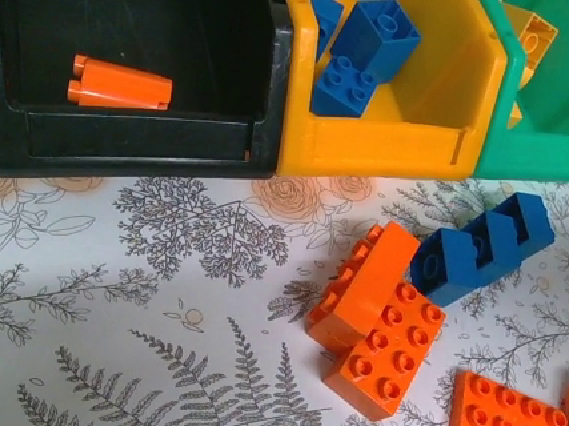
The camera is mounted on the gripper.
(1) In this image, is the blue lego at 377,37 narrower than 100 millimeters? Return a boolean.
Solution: true
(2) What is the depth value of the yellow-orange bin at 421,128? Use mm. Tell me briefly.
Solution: Estimated at 272 millimeters.
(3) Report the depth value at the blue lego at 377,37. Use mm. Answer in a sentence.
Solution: I'd say 293 millimeters.
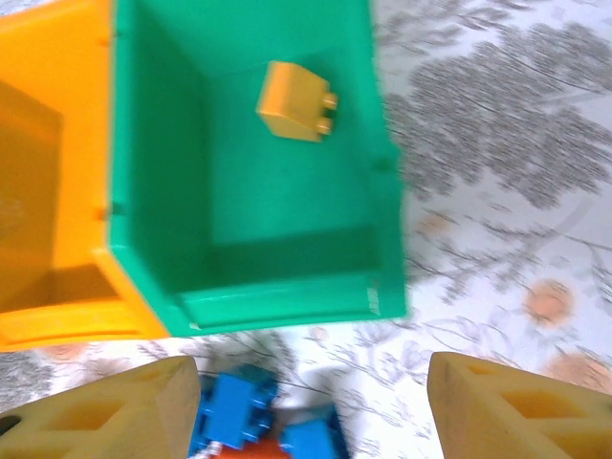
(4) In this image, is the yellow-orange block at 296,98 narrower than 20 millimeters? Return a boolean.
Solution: false
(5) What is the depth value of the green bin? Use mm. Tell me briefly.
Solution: Estimated at 225 millimeters.
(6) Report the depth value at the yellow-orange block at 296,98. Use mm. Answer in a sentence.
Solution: I'd say 205 millimeters.
